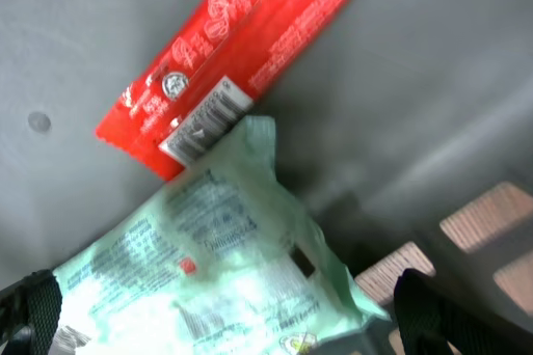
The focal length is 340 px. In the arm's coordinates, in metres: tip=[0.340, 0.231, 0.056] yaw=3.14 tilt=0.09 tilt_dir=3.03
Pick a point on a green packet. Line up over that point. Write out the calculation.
Green packet: pixel (215, 277)
Going straight down, the gripper lands at: (223, 256)
Gap right in the picture ≈ -0.003 m
Gap up in the picture ≈ -0.008 m
Picture right, in the arm's axes = (cos(yaw), sin(yaw)) = (cos(3.14), sin(3.14)) = (-1.000, 0.002)
Picture up, in the arm's axes = (-sin(yaw), cos(yaw)) = (-0.002, -1.000)
Move = gap right × picture right + gap up × picture up = -0.003 × (-1.000, 0.002) + (-0.008) × (-0.002, -1.000) = (0.003, 0.008) m
New position = tip + move = (0.340, 0.231) + (0.003, 0.008) = (0.343, 0.239) m
Length of the move = √(0.003² + 0.008²) = 0.009 m
Lined up before moving (within 0.02 m)? 0.009 < 0.02, so yes
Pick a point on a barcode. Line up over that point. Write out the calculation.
Barcode: pixel (222, 107)
Going straight down, the gripper lands at: (223, 256)
Gap right in the picture ≈ 0.001 m
Gap up in the picture ≈ 0.042 m
Picture right, in the arm's axes = (cos(yaw), sin(yaw)) = (cos(3.14), sin(3.14)) = (-1.000, 0.002)
Picture up, in the arm's axes = (-sin(yaw), cos(yaw)) = (-0.002, -1.000)
Move = gap right × picture right + gap up × picture up = 0.001 × (-1.000, 0.002) + 0.042 × (-0.002, -1.000) = (-0.001, -0.042) m
New position = tip + move = (0.340, 0.231) + (-0.001, -0.042) = (0.339, 0.189) m
Length of the move = √((-0.001)² + (-0.042)²) = 0.042 m
Lined up before moving (within 0.02 m)? 0.042 ≥ 0.02, so no
